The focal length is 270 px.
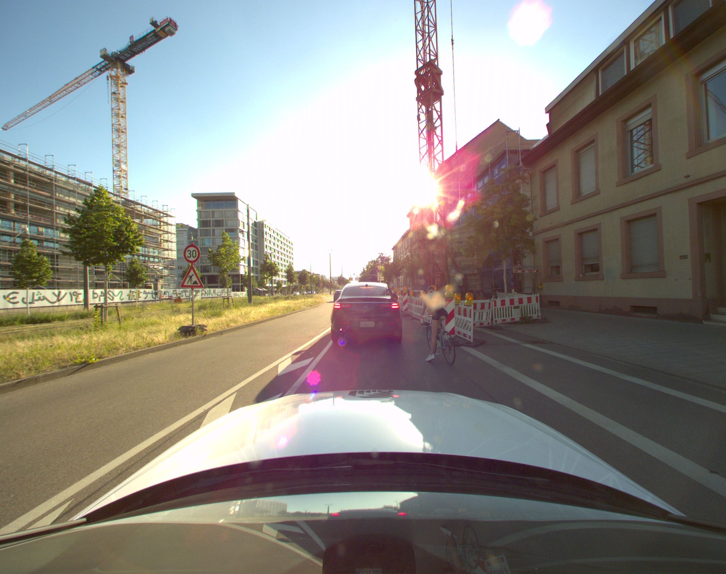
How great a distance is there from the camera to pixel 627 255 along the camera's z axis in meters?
10.2

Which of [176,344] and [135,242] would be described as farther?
[135,242]

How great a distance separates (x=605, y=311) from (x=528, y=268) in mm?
5446

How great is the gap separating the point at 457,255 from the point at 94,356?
16213mm

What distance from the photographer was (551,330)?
887 centimetres

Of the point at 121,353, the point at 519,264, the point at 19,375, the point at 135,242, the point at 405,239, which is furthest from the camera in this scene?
the point at 405,239

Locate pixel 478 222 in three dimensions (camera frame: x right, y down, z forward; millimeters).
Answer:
(4983, -2726, 11657)

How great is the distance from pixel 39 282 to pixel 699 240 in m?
38.2

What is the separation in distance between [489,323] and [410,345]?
14.9ft

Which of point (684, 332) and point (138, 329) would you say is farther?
point (138, 329)

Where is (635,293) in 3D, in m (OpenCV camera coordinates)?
(10.07, 0.25, 9.90)

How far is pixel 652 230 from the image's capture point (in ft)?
30.9

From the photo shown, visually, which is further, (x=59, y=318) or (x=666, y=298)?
(x=59, y=318)

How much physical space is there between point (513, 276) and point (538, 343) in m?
8.44

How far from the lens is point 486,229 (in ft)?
42.9

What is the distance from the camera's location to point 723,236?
8.00 metres

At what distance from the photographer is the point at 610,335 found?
24.7 ft

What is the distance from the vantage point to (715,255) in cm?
801

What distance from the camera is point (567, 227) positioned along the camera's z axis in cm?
1302

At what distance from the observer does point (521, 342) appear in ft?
24.5

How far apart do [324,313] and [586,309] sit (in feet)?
44.0

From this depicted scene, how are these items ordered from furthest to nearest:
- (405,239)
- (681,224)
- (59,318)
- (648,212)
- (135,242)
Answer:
(405,239), (59,318), (135,242), (648,212), (681,224)

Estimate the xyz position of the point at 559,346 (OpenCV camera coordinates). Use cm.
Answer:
(509, 150, 698)
